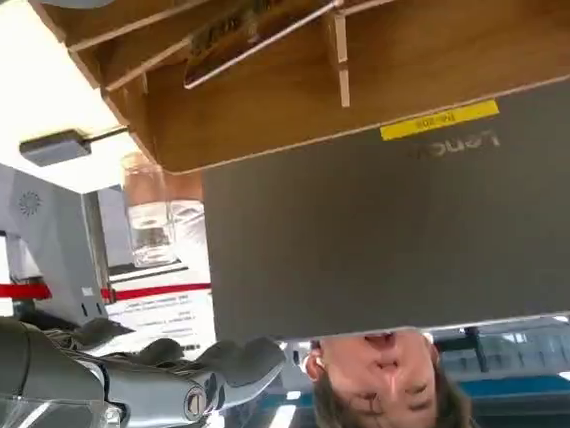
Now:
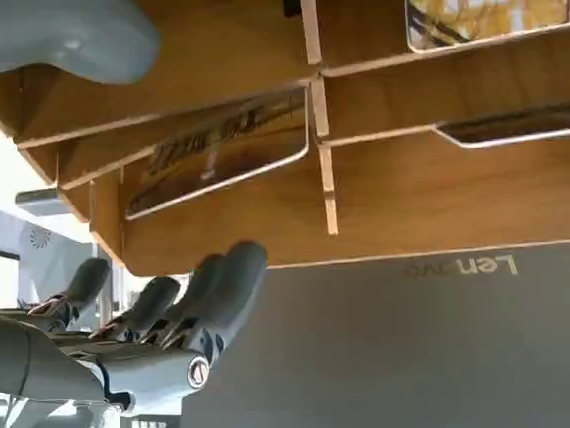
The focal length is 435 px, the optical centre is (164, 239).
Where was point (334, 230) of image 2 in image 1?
[346, 103]
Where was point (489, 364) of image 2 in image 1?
[482, 224]
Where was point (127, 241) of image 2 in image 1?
[159, 143]
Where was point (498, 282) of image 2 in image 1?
[486, 154]
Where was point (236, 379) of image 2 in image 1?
[260, 273]
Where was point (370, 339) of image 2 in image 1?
[376, 220]
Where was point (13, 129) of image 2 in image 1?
[64, 32]
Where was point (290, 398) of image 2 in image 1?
[310, 281]
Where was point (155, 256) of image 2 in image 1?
[188, 152]
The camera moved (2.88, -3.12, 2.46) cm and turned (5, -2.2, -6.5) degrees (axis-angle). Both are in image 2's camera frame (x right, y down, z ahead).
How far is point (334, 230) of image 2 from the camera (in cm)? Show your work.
In image 1: (346, 103)
Lens distortion: small
With the camera's turn undone = (346, 103) rotated by (-5, 2.2, 6.5) degrees = (374, 164)
Parallax in y = 164 - 230 = -66 px
Pixels from centre = 164 - 239 = -75 px
Depth = (focal length * move down - pixels from centre * move ahead) / parallax = (435 * (-3.12) - (-75) * 2.46) / (-66) = (-1357.2 - (-184.5)) / (-66) = -1172.7 / (-66) = 17.8 cm
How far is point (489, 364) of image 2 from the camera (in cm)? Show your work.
In image 1: (482, 224)
Lens distortion: small
With the camera's turn undone = (482, 224) rotated by (-5, 2.2, 6.5) degrees = (507, 300)
Parallax in y = 300 - 364 = -64 px
Pixels from centre = 300 - 239 = 61 px
Depth = (focal length * move down - pixels from centre * move ahead) / parallax = (435 * (-3.12) - 61 * 2.46) / (-64) = (-1357.2 - 150.06) / (-64) = -1507.26 / (-64) = 23.6 cm
